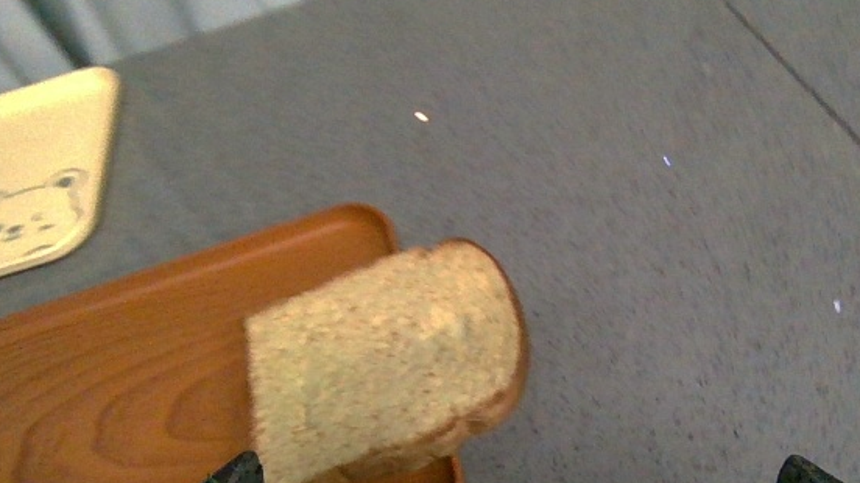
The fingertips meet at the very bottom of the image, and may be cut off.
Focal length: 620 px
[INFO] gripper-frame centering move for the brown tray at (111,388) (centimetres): 21 left, then 13 down
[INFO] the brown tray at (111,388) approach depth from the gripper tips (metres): 0.21
